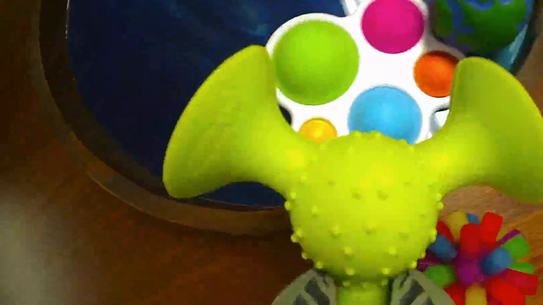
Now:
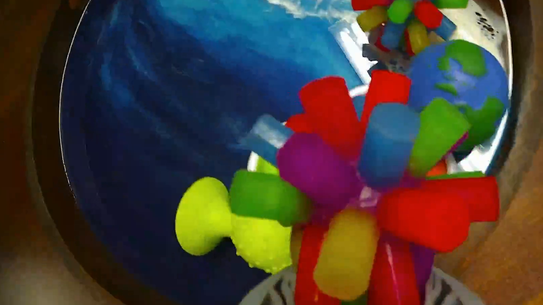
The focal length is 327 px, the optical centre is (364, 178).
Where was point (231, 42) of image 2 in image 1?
out of view
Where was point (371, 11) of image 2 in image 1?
out of view
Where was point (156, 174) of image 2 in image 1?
[164, 52]
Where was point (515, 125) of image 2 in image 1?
[533, 36]
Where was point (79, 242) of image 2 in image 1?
[73, 114]
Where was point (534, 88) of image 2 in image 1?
out of view
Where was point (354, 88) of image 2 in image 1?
out of view
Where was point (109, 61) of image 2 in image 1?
out of view
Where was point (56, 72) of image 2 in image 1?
out of view
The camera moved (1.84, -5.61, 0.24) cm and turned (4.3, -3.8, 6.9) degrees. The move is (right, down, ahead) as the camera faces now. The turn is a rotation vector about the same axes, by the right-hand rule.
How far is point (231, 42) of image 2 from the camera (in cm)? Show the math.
Same point in image 1: out of view, so can't triangulate
Estimated depth ≈ 25.0 cm
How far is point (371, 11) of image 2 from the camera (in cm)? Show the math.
Same point in image 1: out of view, so can't triangulate
Estimated depth ≈ 19.5 cm
